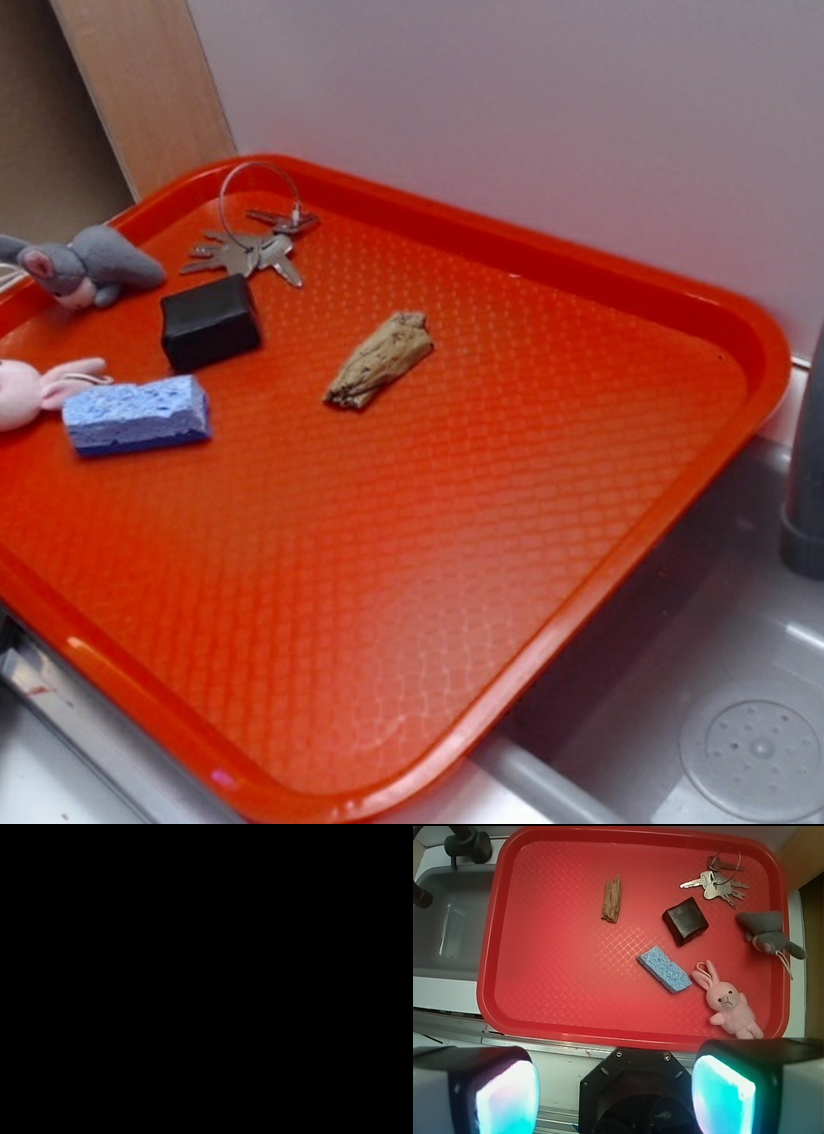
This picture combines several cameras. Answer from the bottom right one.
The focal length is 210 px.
Question: distance from camera to the gray animal located at (767, 934)? Round it.
Answer: Approx. 25 cm

Question: Estimate the camera's range to pixel (810, 932). Round it.
Answer: Approx. 30 cm

Question: Estimate the camera's range to pixel (615, 1041). Round it.
Answer: Approx. 27 cm

Question: Pixel (615, 1041) is how far from the gray animal located at (767, 934)? Round it.
Answer: Approx. 23 cm

Question: Give me the depth of pixel (731, 842). Round it.
Answer: Approx. 30 cm

Question: Depth to pixel (728, 985), please. Round it.
Answer: Approx. 26 cm

Question: Range to pixel (445, 963)? Round it.
Answer: Approx. 28 cm

Question: Depth to pixel (585, 999), please. Round it.
Answer: Approx. 28 cm

